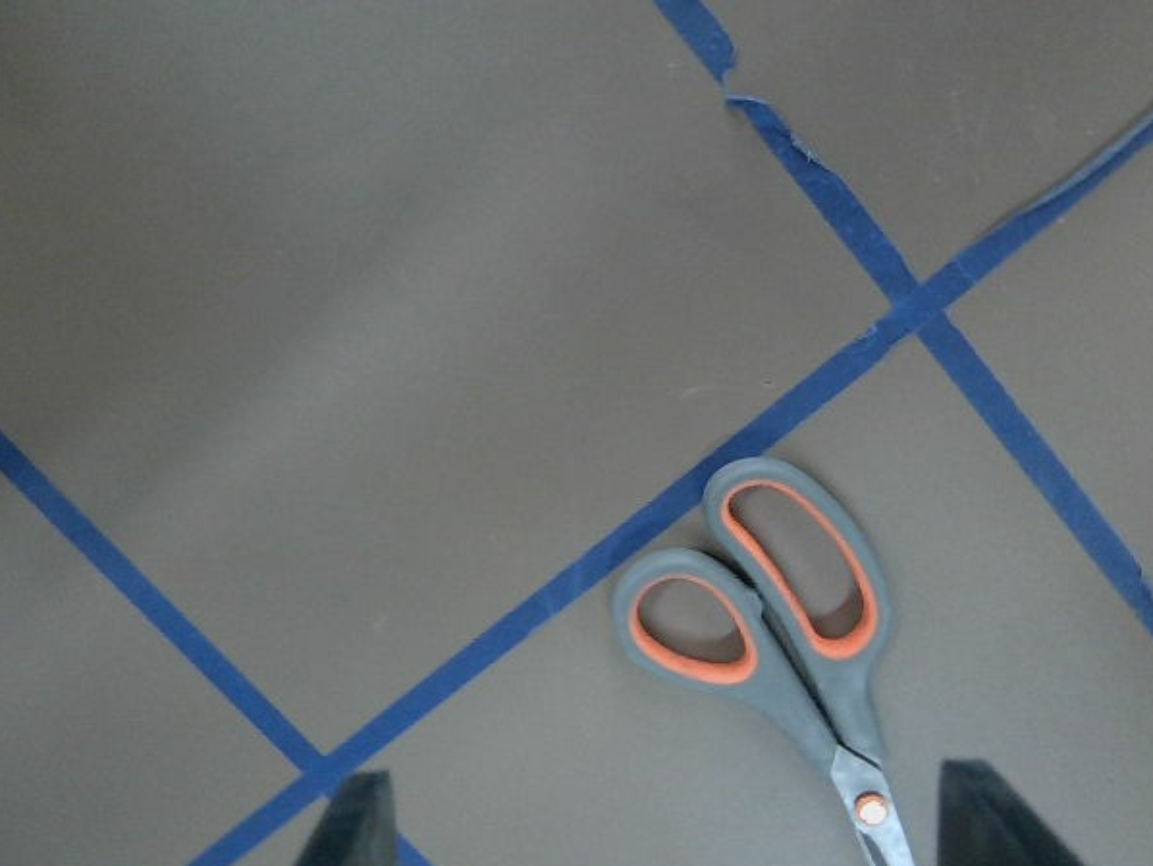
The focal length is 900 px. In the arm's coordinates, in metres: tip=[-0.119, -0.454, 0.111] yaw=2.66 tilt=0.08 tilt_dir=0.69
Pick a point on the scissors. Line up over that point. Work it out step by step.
Scissors: pixel (803, 674)
Spot straight below the gripper: (648, 592)
Error right in the picture ≈ 0.048 m
Error up in the picture ≈ -0.029 m
Picture right, in the arm's axes = (cos(yaw), sin(yaw)) = (cos(2.66), sin(2.66)) = (-0.886, 0.463)
Picture up, in the arm's axes = (-sin(yaw), cos(yaw)) = (-0.463, -0.886)
Move = error right × picture right + error up × picture up = 0.048 × (-0.886, 0.463) + (-0.029) × (-0.463, -0.886) = (-0.029, 0.048) m
New position = tip + move = (-0.119, -0.454) + (-0.029, 0.048) = (-0.148, -0.406) m
Length of the move = √((-0.029)² + 0.048²) = 0.056 m
Lined up already (within 0.02 m)? 0.056 ≥ 0.02, so no
